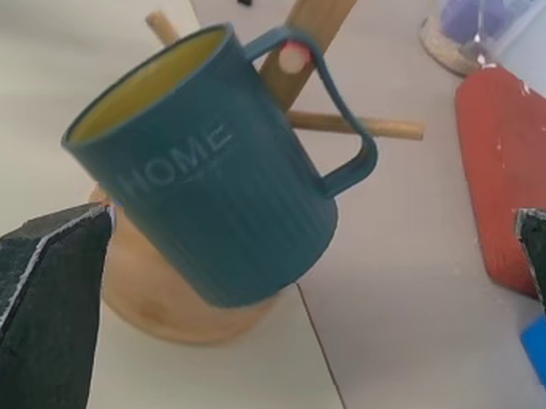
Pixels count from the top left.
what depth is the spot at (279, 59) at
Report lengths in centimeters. About 25.4 cm from the camera.
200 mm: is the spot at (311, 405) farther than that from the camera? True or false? True.
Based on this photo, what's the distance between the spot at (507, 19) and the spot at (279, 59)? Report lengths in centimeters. Best guess: 50.0 cm.
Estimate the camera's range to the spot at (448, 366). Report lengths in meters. It's about 0.410 m away.
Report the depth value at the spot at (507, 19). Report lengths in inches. It's 26.1 in away.
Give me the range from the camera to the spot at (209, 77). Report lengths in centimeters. The spot at (209, 77) sits about 21.8 cm away.
